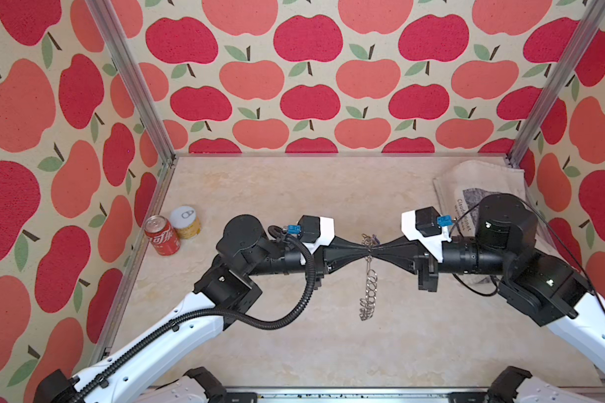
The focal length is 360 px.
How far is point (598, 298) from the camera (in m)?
0.46
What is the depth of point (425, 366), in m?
0.81
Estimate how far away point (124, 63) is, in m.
0.99
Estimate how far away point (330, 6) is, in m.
0.92
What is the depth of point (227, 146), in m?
1.26
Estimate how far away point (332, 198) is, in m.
1.13
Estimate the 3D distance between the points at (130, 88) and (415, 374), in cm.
106.6
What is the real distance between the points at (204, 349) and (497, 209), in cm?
71.1
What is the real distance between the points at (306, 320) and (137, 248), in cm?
56.0
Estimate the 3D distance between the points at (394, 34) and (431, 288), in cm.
71.0
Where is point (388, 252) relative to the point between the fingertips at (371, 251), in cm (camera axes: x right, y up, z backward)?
2.3, 0.4, 2.5
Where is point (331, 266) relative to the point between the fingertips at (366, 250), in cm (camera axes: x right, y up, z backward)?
-5.7, -2.8, -0.8
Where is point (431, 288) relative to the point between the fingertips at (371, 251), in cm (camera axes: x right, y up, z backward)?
8.5, -5.0, 3.7
